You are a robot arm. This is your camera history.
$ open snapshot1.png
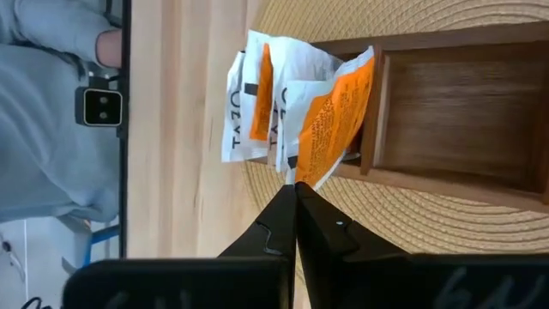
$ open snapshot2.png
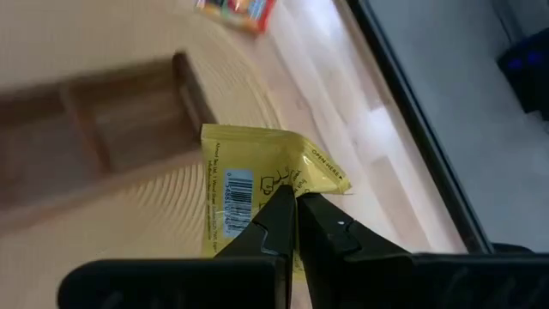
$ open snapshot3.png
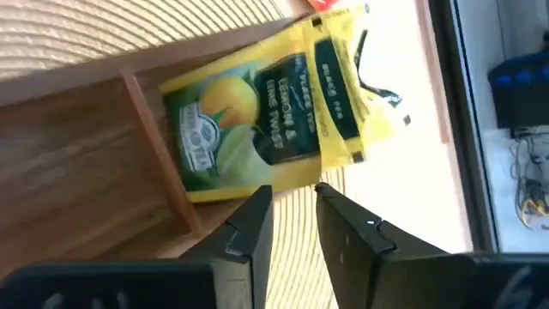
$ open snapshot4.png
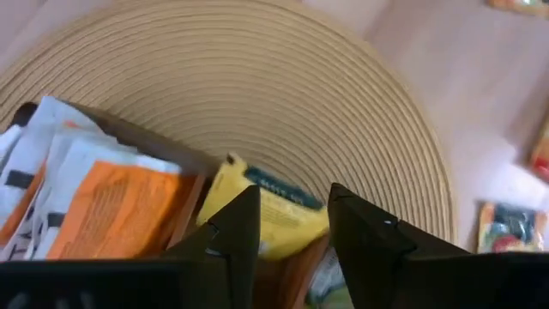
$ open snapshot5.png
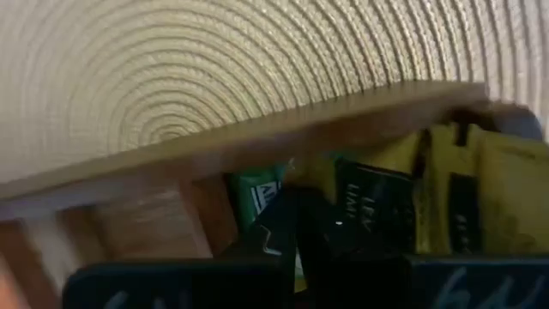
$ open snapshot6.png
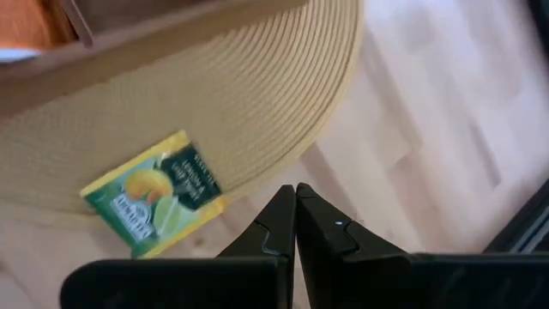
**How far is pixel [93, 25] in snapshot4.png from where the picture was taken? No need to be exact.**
approximately 185 millimeters

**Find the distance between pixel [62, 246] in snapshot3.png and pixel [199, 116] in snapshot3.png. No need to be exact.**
approximately 84 millimeters

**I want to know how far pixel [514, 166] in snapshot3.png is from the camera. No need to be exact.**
approximately 2238 millimeters

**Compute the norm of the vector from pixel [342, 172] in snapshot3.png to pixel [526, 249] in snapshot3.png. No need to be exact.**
approximately 2976 millimeters

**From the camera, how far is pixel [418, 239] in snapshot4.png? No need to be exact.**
approximately 64 millimeters

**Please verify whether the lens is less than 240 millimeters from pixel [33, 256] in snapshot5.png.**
yep

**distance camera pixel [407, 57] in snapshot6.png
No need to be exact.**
approximately 278 millimeters

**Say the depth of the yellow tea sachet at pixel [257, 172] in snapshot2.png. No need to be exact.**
approximately 122 millimeters

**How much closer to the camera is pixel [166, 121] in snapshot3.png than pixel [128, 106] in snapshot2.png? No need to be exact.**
92 millimeters

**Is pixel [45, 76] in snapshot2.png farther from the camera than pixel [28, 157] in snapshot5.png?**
yep

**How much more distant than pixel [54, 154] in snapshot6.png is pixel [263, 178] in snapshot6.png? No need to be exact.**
approximately 55 millimeters

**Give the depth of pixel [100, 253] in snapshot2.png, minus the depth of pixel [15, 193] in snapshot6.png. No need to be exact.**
33 millimeters

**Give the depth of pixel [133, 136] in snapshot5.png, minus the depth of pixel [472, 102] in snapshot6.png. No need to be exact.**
-188 millimeters

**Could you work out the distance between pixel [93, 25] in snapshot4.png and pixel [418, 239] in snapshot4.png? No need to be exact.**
approximately 221 millimeters

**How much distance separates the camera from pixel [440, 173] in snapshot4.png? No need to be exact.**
approximately 225 millimeters

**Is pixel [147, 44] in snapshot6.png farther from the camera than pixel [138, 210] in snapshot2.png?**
nope

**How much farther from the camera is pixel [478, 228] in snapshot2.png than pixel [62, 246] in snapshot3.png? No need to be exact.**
226 millimeters

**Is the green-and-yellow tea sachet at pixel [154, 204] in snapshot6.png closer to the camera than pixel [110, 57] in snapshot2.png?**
yep

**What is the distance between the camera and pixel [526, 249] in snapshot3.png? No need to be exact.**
approximately 2267 millimeters

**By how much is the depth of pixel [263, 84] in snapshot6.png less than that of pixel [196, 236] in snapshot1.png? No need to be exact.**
79 millimeters

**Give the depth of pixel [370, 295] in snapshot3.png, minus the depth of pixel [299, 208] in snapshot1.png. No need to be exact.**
-25 millimeters

